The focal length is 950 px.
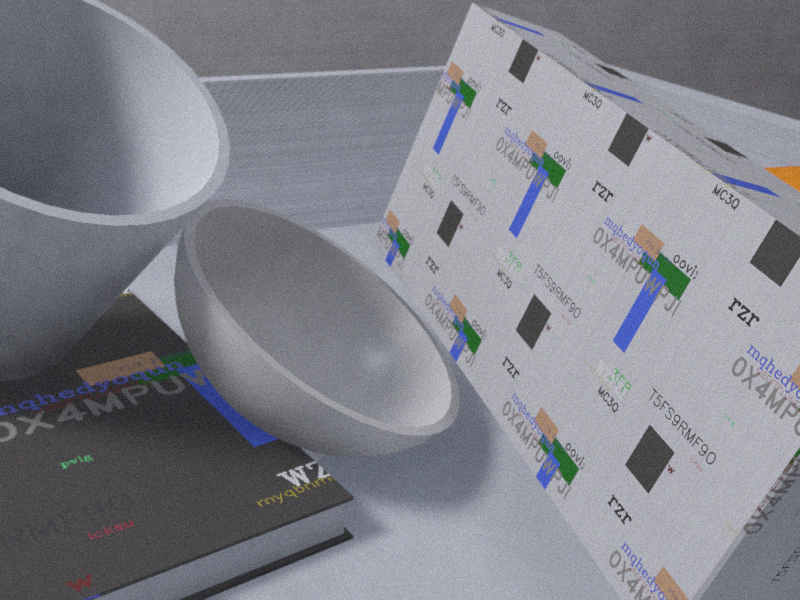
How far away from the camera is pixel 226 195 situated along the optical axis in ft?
1.39

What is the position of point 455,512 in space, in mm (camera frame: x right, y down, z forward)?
(15, 56, 248)

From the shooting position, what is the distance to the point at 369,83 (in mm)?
431

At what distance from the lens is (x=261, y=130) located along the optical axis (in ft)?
1.38

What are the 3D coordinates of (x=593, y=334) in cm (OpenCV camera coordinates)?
(4.5, 0.8, 21.9)

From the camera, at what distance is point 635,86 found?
0.856 ft

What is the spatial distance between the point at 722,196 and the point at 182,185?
0.14 meters

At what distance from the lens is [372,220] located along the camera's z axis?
18.03 inches

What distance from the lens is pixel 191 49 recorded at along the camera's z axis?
28.69 inches

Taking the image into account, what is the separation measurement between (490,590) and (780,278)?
0.321ft

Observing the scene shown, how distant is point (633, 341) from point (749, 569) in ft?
0.17

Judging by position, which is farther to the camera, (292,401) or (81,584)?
(292,401)

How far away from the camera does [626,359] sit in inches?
8.20

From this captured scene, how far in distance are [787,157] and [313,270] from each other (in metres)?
0.19

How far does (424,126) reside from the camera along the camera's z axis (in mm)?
297

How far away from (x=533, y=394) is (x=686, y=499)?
5.4 cm

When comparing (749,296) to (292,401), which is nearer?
(749,296)

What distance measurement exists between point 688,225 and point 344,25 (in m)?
0.60

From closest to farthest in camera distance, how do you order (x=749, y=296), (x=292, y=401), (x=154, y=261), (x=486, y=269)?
(x=749, y=296) → (x=292, y=401) → (x=486, y=269) → (x=154, y=261)

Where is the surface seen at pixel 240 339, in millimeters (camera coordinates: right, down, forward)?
(-37, 9, 221)

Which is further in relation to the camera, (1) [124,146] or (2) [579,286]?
(1) [124,146]

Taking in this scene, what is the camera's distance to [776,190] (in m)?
0.21

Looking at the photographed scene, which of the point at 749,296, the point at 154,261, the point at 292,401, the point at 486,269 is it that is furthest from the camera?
the point at 154,261
